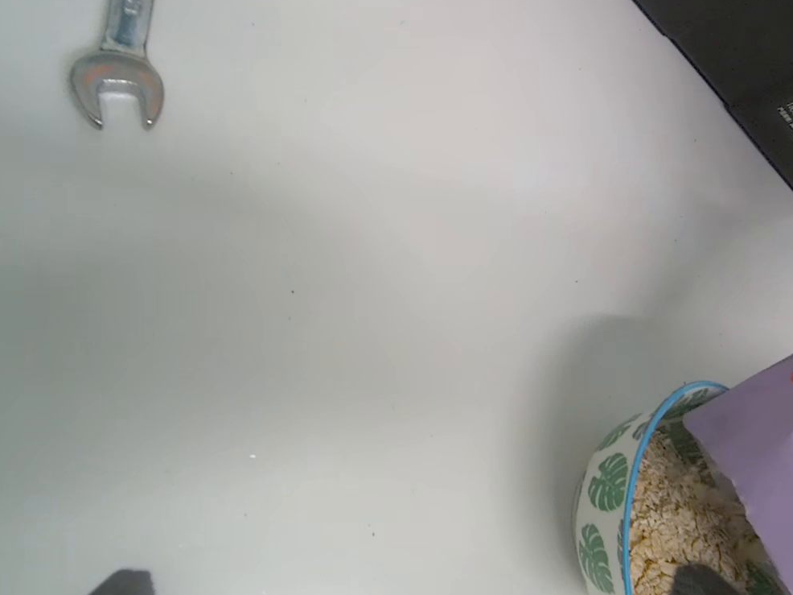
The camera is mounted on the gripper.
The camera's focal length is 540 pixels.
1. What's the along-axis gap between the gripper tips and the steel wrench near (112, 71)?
About 0.122 m.
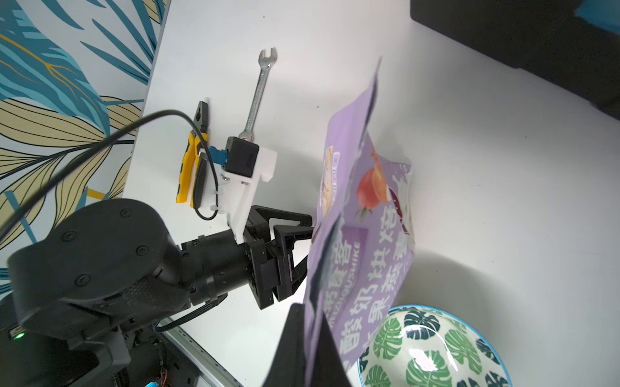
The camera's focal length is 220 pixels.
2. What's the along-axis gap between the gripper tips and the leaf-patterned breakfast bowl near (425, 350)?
About 0.083 m.
